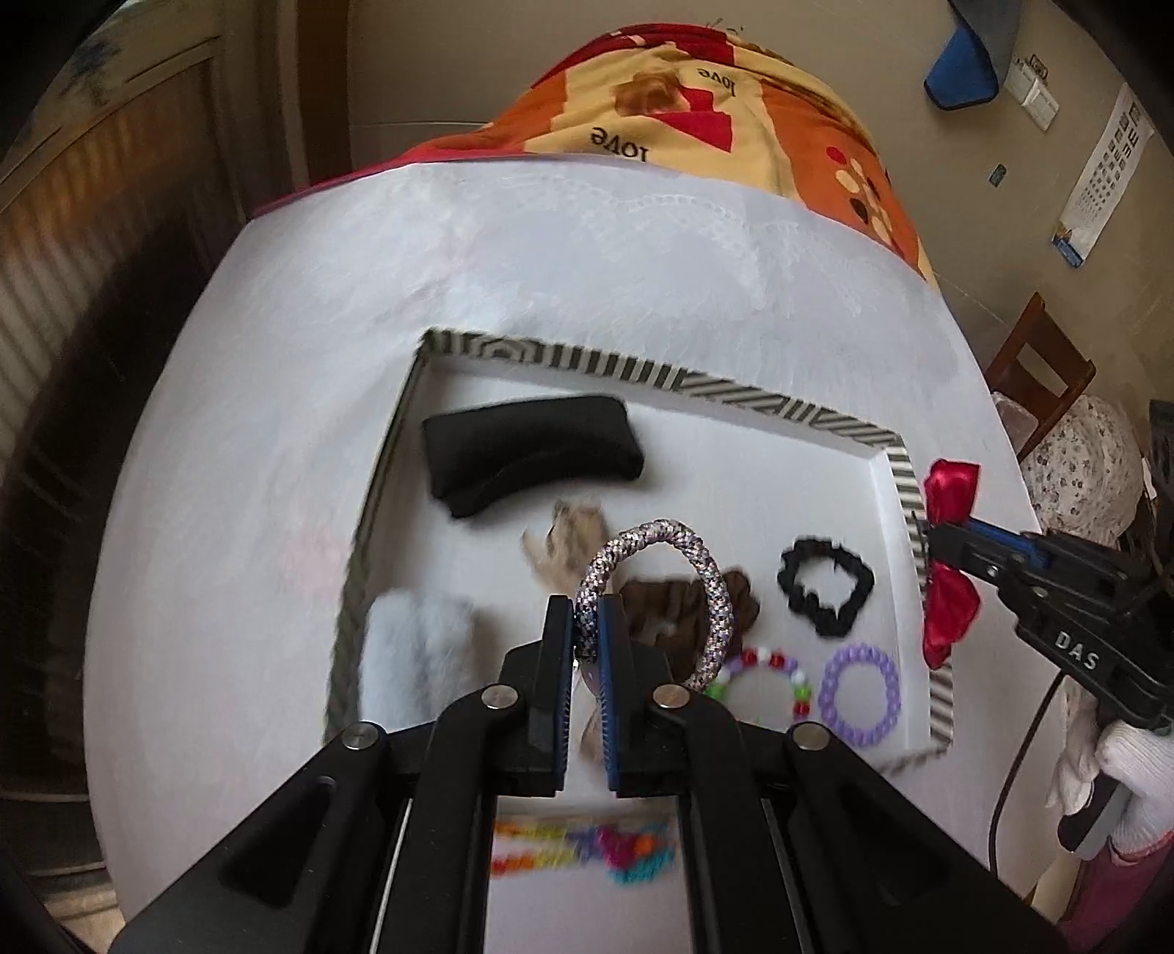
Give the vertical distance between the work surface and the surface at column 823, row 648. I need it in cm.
0.0 cm

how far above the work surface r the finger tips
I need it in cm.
7.8 cm

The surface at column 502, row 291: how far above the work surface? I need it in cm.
2.2 cm

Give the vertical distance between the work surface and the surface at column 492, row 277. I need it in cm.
2.5 cm

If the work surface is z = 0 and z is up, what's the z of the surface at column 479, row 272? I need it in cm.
2.5 cm

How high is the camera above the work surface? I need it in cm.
20.8 cm

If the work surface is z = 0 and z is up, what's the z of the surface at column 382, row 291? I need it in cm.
1.6 cm

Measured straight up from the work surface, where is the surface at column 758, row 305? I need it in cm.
3.2 cm

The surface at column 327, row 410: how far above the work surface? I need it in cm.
0.0 cm

